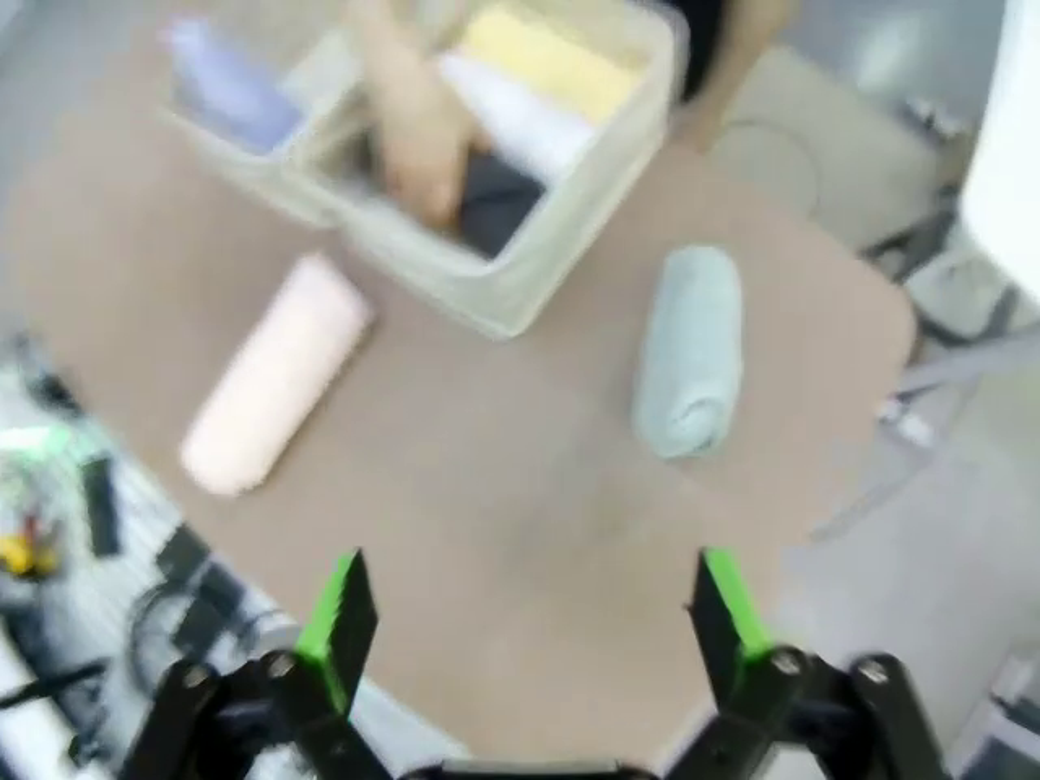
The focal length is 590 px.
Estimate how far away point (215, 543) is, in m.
0.539
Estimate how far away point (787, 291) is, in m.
0.512
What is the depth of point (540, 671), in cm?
49.2
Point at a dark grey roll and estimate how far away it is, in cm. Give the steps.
Pixel: (489, 202)
Edges: (463, 241), (512, 165)
Size in pixels = sqrt((512 - 463)**2 + (241 - 165)**2) = 90 px
True size ~ 7.8 cm
Distance from the camera = focal length * true size / size in pixels = 590 * 7.8 / 90 = 51.1 cm
